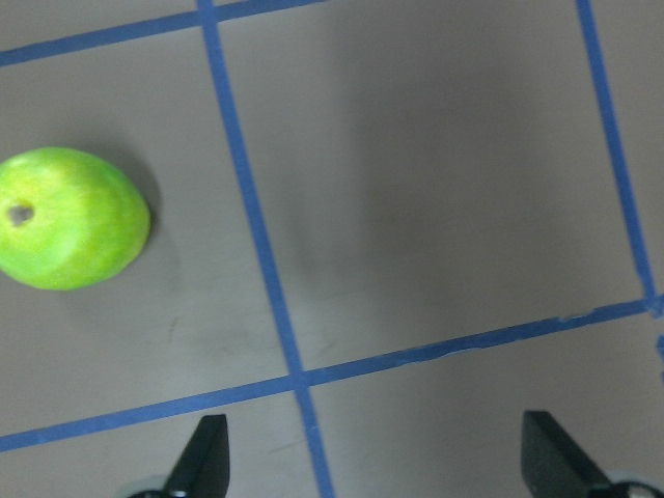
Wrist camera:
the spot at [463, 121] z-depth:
31 centimeters
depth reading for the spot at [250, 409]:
31 centimeters
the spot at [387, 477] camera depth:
31 centimeters
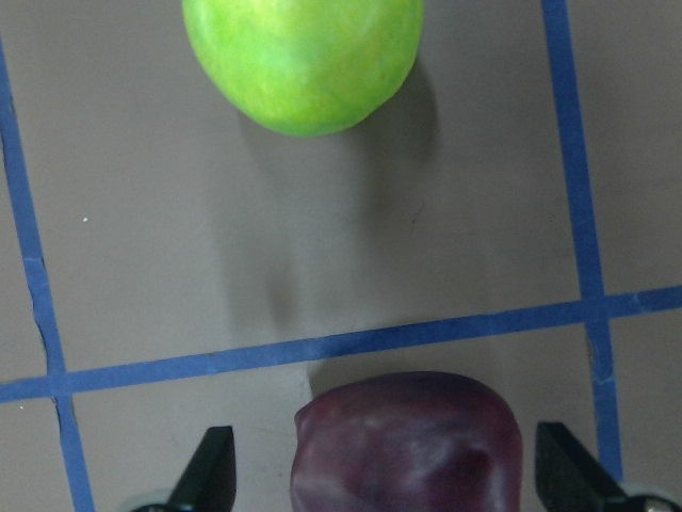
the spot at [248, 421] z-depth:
22 centimeters
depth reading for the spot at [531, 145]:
21 centimeters
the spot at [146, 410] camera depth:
22 centimeters
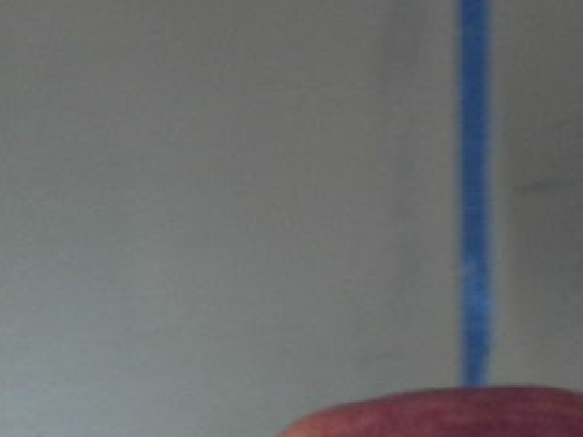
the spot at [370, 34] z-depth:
27 centimeters
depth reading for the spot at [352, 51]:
27 centimeters
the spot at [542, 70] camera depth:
27 centimeters
